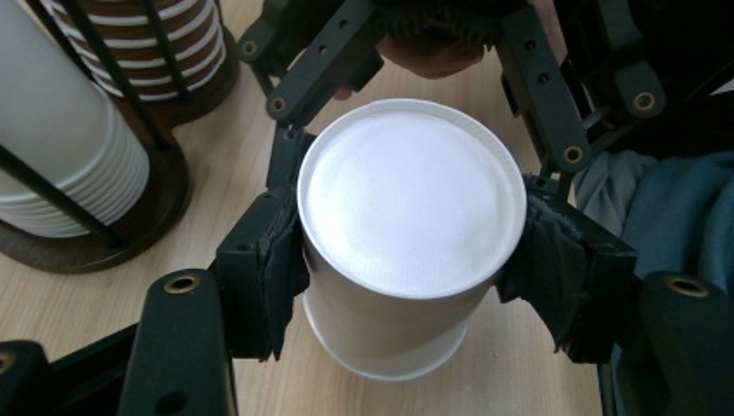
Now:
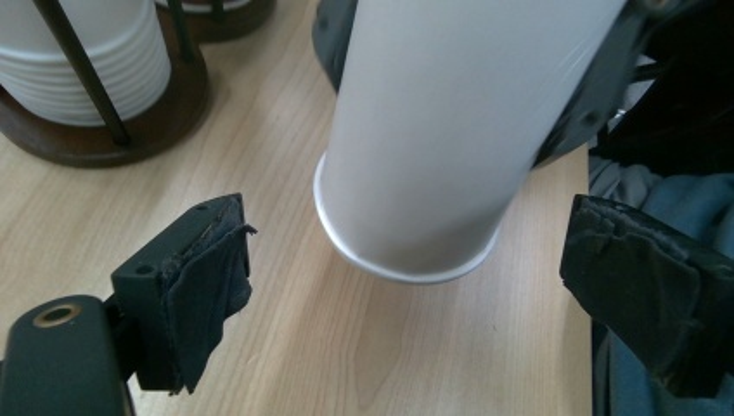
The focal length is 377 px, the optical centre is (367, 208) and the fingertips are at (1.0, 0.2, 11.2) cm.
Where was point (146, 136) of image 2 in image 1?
[135, 232]
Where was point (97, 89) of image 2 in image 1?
[76, 209]
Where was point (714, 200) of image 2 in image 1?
[702, 186]
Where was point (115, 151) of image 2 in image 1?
[111, 254]
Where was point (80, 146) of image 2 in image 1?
[78, 255]
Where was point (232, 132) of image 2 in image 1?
[217, 207]
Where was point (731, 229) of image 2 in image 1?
[720, 214]
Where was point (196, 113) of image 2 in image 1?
[179, 199]
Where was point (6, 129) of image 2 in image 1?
[11, 252]
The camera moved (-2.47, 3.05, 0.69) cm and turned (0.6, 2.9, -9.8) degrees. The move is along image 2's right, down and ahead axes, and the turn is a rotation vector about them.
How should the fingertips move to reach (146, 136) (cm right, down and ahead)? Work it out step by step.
Same point in image 1: (135, 232)
Lens distortion: small
Without the rotation = (135, 232) rotated by (-0.6, -2.9, 9.8) degrees = (107, 194)
Shift in y = 194 - 136 = 58 px
Pixels from centre = 194 - 208 = -14 px
Depth = (focal length * move down - pixels from centre * move ahead) / shift = (377 * 3.05 - (-14) * 0.69) / 58 = (1149.85 - (-9.66)) / 58 = 1159.51 / 58 = 20.0 cm
Right of the camera = (x - centre x) * depth / focal length = (146 - 367) * 20.0 / 377 = -11.7 cm
Down from the camera = (y - centre y) * depth / focal length = (136 - 208) * 20.0 / 377 = -3.8 cm
From the fingertips = (right, down, depth) - fingertips = (-11.7, -3.8, 20.0) - (1.0, 0.2, 11.2) = (-12.7, -4.0, 8.8) cm
If I closed now, would that point be between the fingertips? no
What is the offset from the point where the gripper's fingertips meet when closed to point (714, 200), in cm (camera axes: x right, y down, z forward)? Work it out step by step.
Same point in image 1: (702, 186)
Lens distortion: small
Without the rotation = (702, 186) rotated by (-0.6, -2.9, 9.8) degrees = (668, 244)
Shift in x = 668 - 714 = -46 px
Pixels from centre = 668 - 367 = 301 px
Depth = (focal length * move right - pixels from centre * move ahead) / shift = (377 * (-2.47) - 301 * 0.69) / (-46) = (-931.19 - 207.69) / (-46) = -1138.88 / (-46) = 24.8 cm
Right of the camera: about 23.1 cm
Down from the camera: about -0.5 cm
From the fingertips = (right, down, depth) - fingertips = (23.1, -0.5, 24.8) - (1.0, 0.2, 11.2) = (22.1, -0.7, 13.6) cm
If I closed now, would that point be between the fingertips? no
